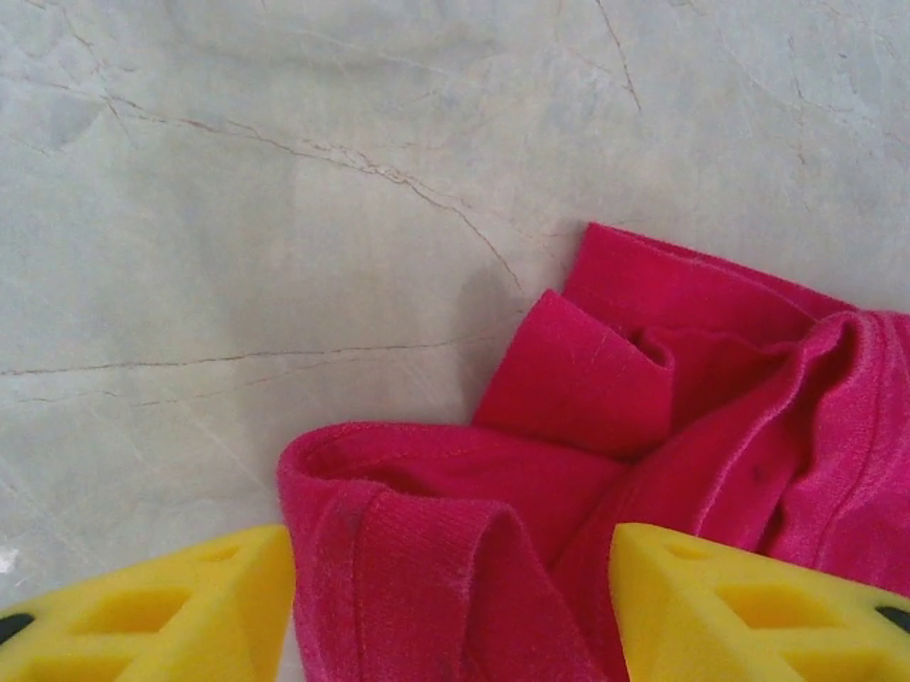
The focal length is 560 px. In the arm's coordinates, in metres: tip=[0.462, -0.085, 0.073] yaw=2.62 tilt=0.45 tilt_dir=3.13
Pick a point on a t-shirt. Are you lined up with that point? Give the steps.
T-shirt: at (428, 540)
Going straight down, the gripper lands at: (451, 553)
Error right in the image ≈ -0.006 m
Error up in the image ≈ 0.007 m
Image right, in the arm's axes = (cos(yaw), sin(yaw)) = (cos(2.62), sin(2.62)) = (-0.867, 0.498)
Image up, in the arm's axes = (-sin(yaw), cos(yaw)) = (-0.498, -0.867)
Move = error right * image right + error up * image up = -0.006 * (-0.867, 0.498) + 0.007 * (-0.498, -0.867) = (0.002, -0.009) m
Goal = tip + move = (0.462, -0.085) + (0.002, -0.009) = (0.464, -0.094) m
Distance to move = sqrt(0.002^2 + (-0.009)^2) = 0.009 m
Lined up (within 0.02 m)? 0.009 < 0.02, so yes
